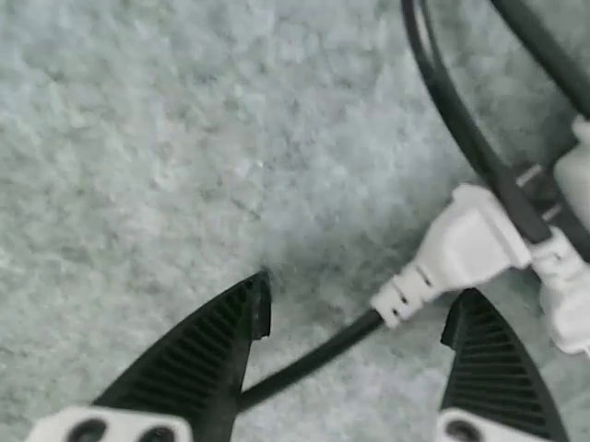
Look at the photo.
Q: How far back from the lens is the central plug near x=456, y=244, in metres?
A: The depth is 0.113 metres.
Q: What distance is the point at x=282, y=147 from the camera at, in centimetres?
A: Close to 12.4 centimetres.
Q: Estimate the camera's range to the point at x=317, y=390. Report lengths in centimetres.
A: 16.2 centimetres or so.
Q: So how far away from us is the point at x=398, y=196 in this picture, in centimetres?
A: Somewhere near 13.0 centimetres.
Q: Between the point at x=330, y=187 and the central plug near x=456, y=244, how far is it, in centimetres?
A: Straight line: 4.0 centimetres.
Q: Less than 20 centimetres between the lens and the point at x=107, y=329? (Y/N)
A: Y.
